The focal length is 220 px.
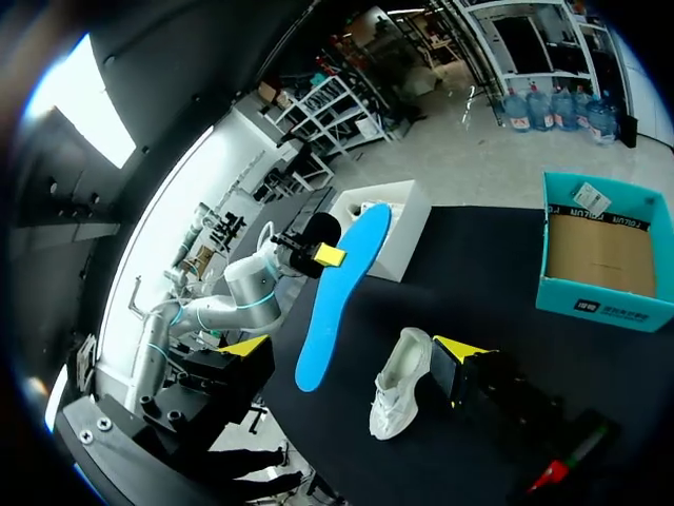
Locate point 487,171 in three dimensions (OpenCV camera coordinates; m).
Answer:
(1.215, -0.798, 1.623)

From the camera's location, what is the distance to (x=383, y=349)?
581 mm

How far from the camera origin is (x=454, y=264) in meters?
0.582

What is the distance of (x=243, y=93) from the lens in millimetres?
3417

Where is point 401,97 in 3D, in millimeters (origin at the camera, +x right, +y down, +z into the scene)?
(918, -3039, 3272)

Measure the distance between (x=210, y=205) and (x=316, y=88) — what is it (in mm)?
2893

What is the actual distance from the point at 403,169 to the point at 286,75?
235.9 centimetres

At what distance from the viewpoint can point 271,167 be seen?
12.434 ft

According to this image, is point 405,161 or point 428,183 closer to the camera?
point 428,183

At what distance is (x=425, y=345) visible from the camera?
44.3cm

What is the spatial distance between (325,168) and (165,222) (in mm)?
3283

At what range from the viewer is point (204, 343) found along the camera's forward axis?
5.665 ft

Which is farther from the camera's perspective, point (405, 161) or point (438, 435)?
point (405, 161)

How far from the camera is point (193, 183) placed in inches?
131.10

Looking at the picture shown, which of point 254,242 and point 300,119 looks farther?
point 300,119

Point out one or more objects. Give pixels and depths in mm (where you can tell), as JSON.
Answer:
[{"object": "insole", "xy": [321, 337], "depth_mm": 255}, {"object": "white box", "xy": [395, 226]}]

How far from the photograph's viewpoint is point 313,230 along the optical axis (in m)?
0.374

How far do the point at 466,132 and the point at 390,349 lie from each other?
2.624 meters
